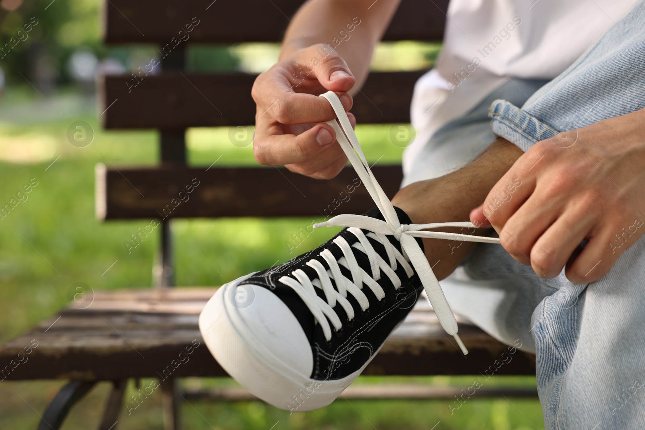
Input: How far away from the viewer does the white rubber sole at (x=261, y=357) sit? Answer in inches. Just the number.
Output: 20
